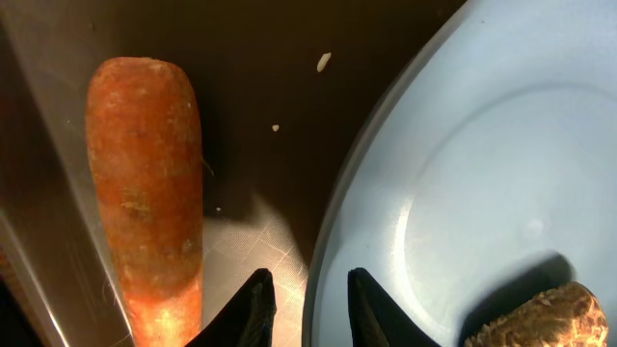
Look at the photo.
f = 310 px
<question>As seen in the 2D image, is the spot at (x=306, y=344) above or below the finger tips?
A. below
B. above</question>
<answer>A</answer>
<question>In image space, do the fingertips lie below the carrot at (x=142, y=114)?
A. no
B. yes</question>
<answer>B</answer>
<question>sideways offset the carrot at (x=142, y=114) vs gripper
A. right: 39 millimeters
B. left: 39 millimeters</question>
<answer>B</answer>
